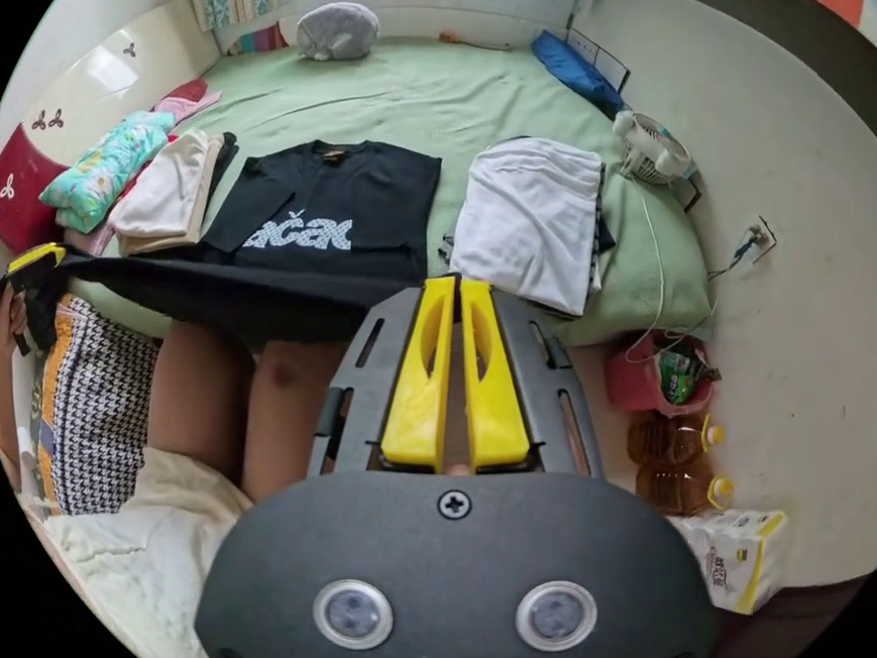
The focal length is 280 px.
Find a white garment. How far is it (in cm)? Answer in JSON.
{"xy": [528, 219], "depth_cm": 48.1}
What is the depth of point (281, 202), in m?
0.505
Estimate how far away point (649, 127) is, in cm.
62.7
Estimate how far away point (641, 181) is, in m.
0.681
